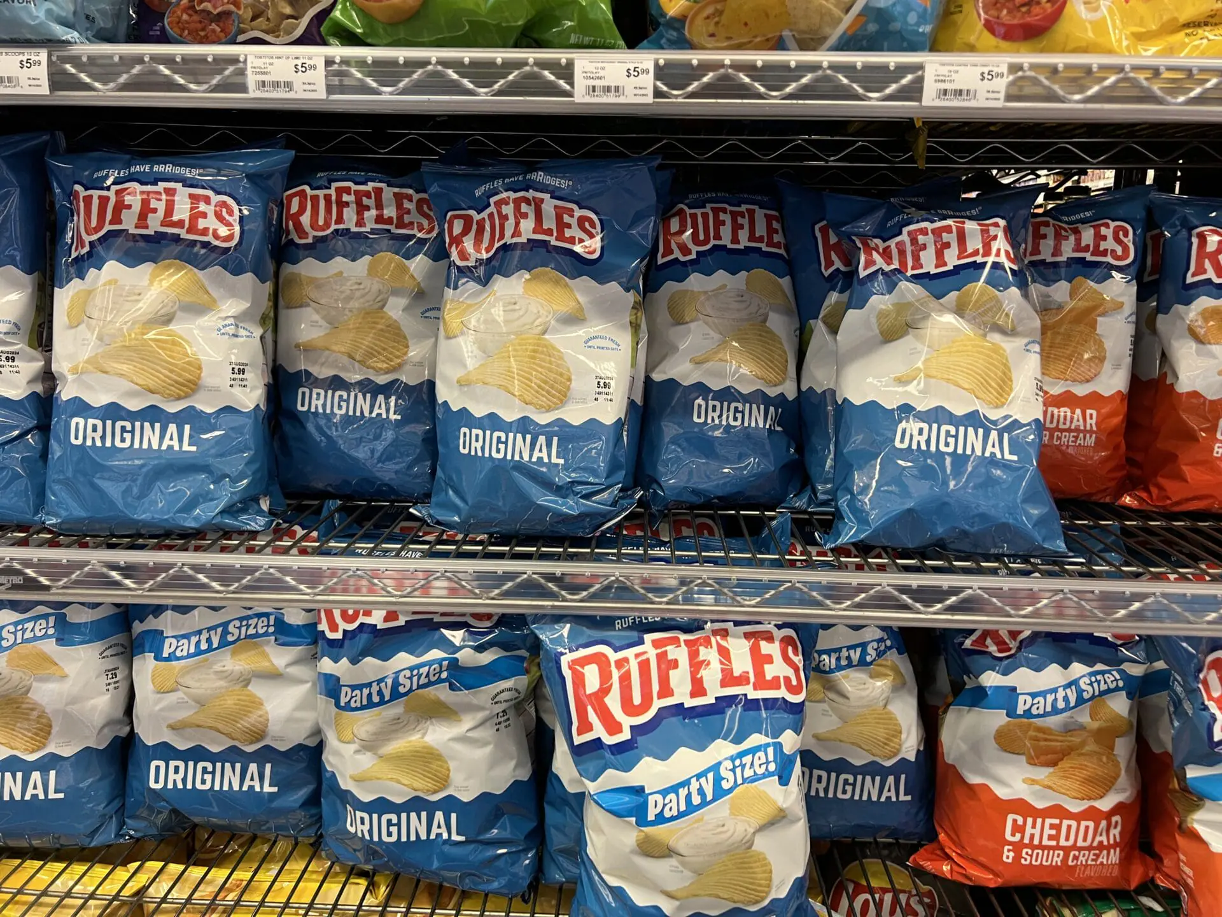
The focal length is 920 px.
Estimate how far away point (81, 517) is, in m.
0.870
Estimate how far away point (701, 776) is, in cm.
83.4
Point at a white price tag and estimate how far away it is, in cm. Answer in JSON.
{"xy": [964, 83], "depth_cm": 73.2}
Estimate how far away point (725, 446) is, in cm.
97.7
